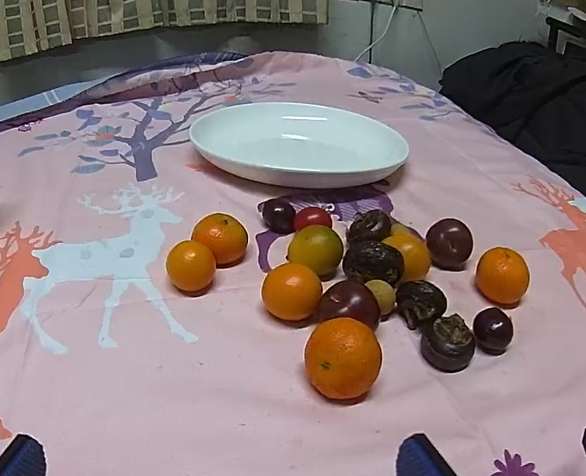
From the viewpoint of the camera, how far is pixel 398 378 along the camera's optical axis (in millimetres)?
240

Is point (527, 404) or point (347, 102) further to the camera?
point (347, 102)

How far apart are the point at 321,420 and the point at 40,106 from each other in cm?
67.3

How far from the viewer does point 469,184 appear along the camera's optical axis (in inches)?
19.12

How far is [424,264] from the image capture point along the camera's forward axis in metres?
0.307

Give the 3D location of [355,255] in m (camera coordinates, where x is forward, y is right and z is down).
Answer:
(0.290, 0.042, 0.011)

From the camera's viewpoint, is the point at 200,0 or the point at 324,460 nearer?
the point at 324,460

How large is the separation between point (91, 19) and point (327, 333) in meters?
1.161

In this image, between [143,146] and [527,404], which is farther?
[143,146]

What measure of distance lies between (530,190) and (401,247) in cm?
28.9

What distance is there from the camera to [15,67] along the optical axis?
104.2 cm

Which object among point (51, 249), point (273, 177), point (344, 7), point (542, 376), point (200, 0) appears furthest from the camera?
point (344, 7)

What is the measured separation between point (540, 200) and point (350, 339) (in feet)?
1.284

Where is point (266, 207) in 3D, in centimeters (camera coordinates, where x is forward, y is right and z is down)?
(36.2, -2.2, -2.5)

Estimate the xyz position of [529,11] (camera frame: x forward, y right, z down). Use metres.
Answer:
(1.404, 0.997, -0.967)

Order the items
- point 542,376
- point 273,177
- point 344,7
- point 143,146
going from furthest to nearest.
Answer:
point 344,7
point 143,146
point 273,177
point 542,376

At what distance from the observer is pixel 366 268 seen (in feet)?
0.944

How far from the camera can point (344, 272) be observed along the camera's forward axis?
0.303m

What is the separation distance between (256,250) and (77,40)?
1006mm

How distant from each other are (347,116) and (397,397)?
440 millimetres

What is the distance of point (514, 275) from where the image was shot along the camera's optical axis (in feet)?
0.969

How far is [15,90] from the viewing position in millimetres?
1076

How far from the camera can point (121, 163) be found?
47.5 centimetres
